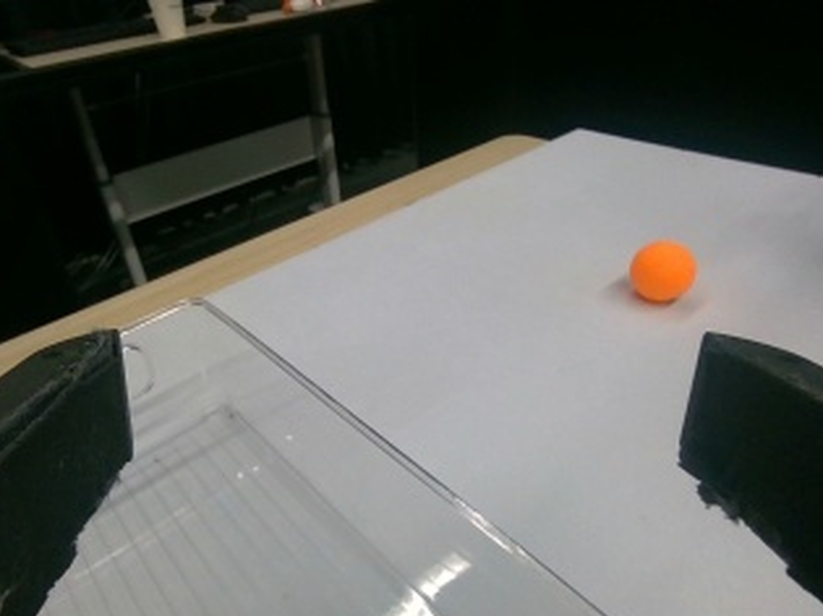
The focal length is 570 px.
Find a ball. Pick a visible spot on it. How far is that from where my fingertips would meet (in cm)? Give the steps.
Where the fingertips would meet: pixel (403, 350), depth ≈ 11.4 cm
Ball: pixel (664, 272), depth ≈ 36.8 cm
Ahead = object depth − fingertip depth = 36.8 − 11.4 = 25.4 cm
Right of the fingertips ≈ 19.2 cm
Down from the fingertips ≈ -3.4 cm
Straight-line distance = √(ahead² + right² + down²) = √(25.4² + 19.2² + (-3.4)²) = 32.0 cm
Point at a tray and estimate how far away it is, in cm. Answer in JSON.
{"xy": [233, 497], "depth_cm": 28.8}
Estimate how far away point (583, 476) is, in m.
0.280
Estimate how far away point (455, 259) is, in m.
0.467
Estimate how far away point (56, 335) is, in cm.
45.7
